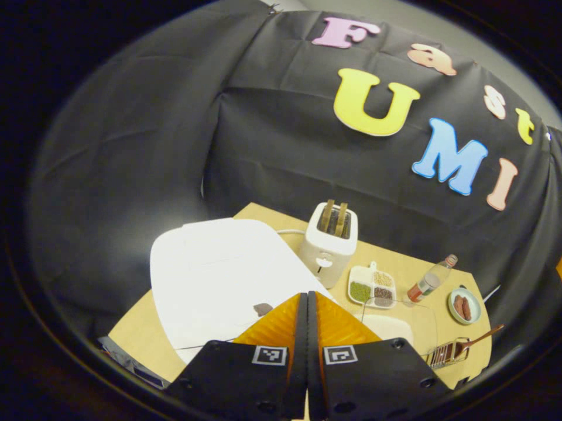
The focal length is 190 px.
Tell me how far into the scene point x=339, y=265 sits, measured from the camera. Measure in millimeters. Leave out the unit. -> 456
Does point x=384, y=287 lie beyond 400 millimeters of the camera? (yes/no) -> Yes
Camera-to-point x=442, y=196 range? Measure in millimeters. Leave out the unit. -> 635
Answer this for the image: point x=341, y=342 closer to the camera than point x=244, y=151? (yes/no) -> Yes
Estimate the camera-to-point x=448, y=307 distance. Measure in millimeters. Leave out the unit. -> 392
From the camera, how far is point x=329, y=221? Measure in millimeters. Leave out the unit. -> 557
